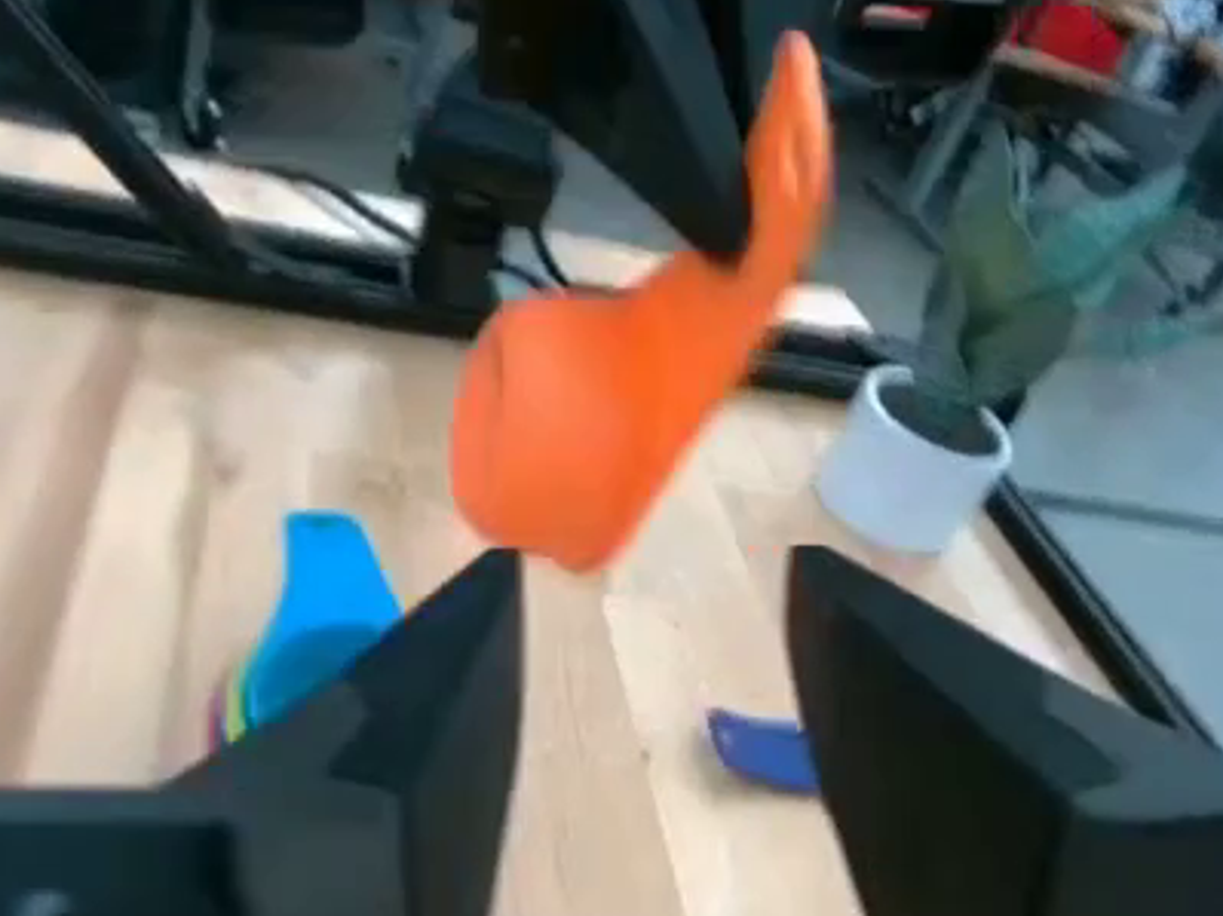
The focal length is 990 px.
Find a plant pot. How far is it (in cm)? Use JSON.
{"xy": [902, 488], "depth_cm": 56.2}
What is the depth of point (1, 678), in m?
0.358
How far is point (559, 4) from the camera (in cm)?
18.3
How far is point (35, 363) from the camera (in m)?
0.499
